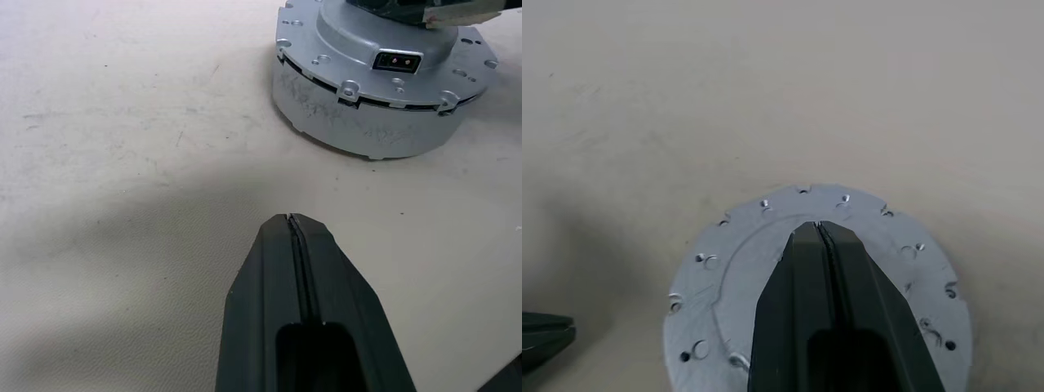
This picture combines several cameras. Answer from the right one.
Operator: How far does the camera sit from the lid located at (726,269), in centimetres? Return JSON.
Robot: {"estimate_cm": 10.5}
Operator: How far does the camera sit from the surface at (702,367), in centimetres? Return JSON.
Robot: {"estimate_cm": 8.7}
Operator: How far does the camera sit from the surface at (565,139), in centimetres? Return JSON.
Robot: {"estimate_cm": 19.9}
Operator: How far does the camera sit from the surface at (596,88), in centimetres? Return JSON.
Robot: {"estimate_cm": 22.8}
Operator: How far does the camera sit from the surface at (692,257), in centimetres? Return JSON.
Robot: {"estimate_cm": 10.9}
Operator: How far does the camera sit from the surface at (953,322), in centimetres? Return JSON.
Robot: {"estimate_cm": 9.3}
